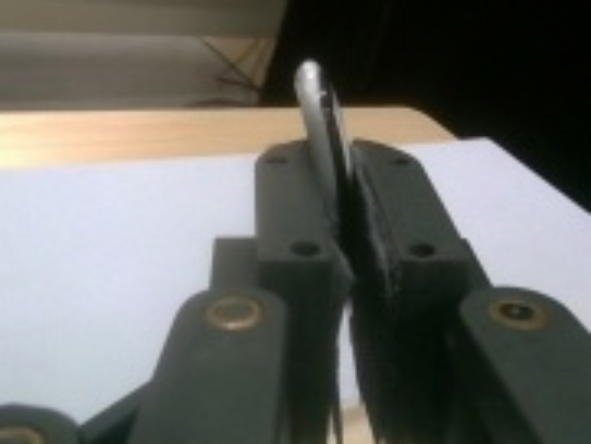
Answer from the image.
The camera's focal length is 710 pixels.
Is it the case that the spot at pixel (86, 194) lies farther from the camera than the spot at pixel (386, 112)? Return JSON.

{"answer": false}

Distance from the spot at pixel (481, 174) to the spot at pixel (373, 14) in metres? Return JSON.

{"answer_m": 0.953}

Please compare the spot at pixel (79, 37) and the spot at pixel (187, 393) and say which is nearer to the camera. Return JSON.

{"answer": "spot at pixel (187, 393)"}

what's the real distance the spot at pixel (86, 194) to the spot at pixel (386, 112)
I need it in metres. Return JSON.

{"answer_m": 0.417}

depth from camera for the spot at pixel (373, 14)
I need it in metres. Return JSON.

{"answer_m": 1.531}

